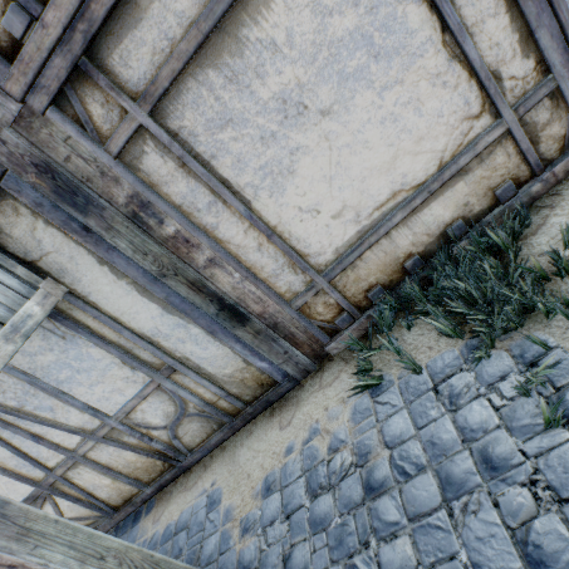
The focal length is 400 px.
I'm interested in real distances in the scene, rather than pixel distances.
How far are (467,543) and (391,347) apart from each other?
148 cm

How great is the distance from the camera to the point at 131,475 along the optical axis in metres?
4.49

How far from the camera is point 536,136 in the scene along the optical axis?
2.93 m

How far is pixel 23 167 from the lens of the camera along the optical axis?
113 inches

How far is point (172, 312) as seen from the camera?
3484 mm

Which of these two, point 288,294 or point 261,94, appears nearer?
point 261,94

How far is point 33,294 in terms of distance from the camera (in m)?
3.03

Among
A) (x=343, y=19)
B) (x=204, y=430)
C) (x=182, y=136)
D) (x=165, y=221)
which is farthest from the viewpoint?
(x=204, y=430)

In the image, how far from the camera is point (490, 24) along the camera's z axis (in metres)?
2.62

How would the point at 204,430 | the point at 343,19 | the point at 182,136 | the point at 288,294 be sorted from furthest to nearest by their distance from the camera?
the point at 204,430, the point at 288,294, the point at 182,136, the point at 343,19

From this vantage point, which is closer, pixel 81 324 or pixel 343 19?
pixel 343 19

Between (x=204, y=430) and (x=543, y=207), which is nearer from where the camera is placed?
(x=543, y=207)

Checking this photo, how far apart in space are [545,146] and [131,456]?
4819 millimetres

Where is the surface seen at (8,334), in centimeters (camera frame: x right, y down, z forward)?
(-172, 33, 259)

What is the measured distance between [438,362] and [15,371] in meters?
3.63

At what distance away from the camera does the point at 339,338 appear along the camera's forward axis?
3.65 metres

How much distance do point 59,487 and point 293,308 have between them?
11.7 ft

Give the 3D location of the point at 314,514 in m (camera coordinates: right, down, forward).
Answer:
(0.22, 1.63, 2.69)

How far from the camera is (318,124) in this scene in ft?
9.38

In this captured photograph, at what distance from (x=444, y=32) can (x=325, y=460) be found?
3.01 m

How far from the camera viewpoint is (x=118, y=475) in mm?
4424

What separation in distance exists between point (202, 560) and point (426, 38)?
4246 mm

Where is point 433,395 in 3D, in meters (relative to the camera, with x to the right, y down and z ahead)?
(1.01, 0.75, 2.61)
